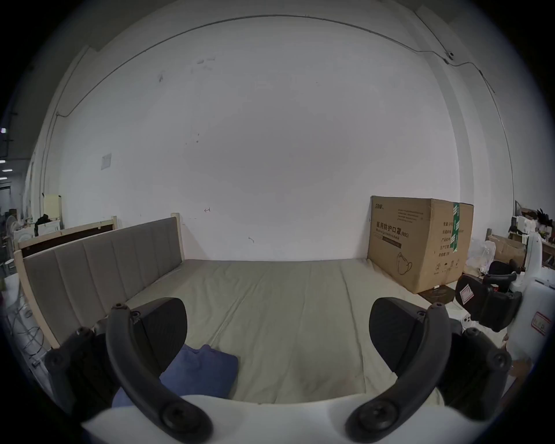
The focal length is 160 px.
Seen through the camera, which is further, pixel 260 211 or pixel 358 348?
pixel 260 211

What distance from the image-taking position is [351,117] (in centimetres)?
103.3

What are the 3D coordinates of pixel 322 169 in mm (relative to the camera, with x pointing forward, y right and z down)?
(1115, 321, -383)

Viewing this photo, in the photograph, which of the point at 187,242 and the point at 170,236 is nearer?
the point at 170,236

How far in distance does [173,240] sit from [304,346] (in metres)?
1.099

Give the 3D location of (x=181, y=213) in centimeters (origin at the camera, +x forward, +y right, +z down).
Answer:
(116.4, -75.9, -7.4)

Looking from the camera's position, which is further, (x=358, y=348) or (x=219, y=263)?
(x=219, y=263)

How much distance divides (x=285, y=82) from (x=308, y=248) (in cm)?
133.5

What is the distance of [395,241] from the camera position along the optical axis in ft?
2.776

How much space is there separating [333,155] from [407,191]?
0.745 metres

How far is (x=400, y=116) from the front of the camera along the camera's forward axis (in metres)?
0.982

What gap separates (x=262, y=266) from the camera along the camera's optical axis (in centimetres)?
111.0

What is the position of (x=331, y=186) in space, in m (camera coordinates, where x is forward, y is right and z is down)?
(1.134, 0.391, -0.267)

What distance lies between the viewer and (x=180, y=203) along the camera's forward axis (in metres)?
1.152

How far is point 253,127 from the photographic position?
106.7 centimetres

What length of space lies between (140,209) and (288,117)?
147.6cm

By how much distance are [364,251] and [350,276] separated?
1.352 feet

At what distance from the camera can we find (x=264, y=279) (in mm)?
922

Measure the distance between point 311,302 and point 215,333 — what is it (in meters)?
0.428

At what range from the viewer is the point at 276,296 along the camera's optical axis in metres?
0.740

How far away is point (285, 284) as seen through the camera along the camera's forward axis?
85.5 cm
